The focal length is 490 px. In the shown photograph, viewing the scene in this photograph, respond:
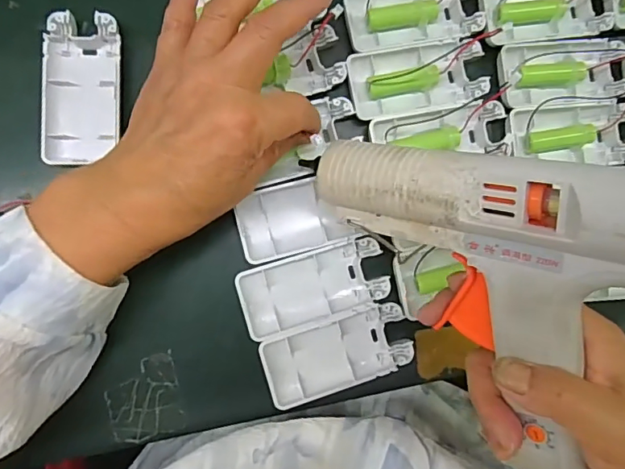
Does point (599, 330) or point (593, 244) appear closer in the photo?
point (593, 244)

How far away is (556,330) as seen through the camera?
223mm

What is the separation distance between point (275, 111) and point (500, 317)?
0.515ft

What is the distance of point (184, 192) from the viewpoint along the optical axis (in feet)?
0.81

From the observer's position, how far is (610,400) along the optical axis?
8.63 inches

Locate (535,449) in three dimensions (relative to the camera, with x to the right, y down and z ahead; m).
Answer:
(0.114, 0.110, 0.253)

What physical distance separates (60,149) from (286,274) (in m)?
0.16

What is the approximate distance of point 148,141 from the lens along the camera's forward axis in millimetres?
251

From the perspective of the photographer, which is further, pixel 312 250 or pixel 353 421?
pixel 312 250

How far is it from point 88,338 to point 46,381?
0.098 ft

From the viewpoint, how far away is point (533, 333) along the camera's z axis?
231 millimetres

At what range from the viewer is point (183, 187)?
24.7 cm

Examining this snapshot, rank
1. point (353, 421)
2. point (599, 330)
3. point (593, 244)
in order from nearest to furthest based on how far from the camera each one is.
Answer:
point (593, 244) → point (599, 330) → point (353, 421)

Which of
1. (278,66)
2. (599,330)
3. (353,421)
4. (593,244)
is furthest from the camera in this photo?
(278,66)

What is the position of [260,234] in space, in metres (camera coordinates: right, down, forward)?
(-0.034, -0.001, 0.325)

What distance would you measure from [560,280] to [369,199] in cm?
10.0

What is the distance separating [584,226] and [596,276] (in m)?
0.03

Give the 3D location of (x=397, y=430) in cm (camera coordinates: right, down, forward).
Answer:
(4.8, 11.0, 28.2)

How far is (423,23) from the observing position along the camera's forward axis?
32.4 cm

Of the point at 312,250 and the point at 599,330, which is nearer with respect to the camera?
the point at 599,330

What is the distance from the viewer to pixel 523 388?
22.6 centimetres

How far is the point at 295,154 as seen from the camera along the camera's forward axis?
1.064 feet

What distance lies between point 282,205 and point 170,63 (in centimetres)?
11.6
